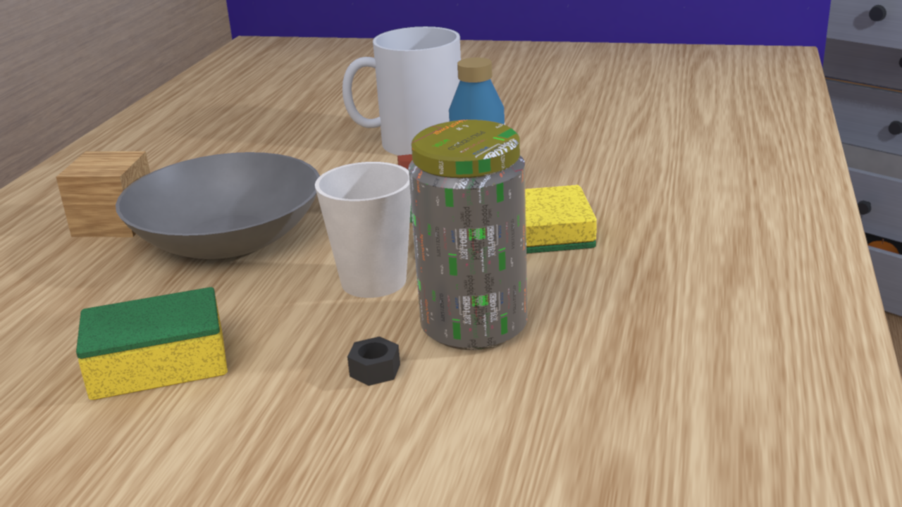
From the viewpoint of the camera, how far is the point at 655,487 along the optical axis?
1.875 feet

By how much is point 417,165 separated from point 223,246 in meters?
0.227

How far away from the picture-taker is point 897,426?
609mm

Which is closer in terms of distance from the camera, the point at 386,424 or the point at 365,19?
the point at 386,424

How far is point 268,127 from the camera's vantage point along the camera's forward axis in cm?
114.3

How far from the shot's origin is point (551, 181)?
3.170 ft

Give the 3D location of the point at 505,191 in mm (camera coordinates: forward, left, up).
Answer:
(654, -36, 41)

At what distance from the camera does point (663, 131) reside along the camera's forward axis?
106.9cm

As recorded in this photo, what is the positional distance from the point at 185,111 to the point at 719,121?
63.2cm

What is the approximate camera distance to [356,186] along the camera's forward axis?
800 millimetres

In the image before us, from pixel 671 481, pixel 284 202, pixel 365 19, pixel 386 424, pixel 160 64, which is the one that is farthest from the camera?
pixel 160 64

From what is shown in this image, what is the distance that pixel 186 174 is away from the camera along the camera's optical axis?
3.065 ft

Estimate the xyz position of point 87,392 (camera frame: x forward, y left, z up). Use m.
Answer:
(0.674, 0.248, -0.095)

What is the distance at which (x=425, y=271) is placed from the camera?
0.691m

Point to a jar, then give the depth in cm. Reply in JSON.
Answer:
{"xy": [469, 232], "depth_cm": 65.8}

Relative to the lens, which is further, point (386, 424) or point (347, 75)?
point (347, 75)

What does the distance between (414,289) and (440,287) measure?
108 mm

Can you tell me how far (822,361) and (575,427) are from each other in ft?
0.608

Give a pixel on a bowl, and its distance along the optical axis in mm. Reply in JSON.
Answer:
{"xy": [219, 203], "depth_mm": 935}
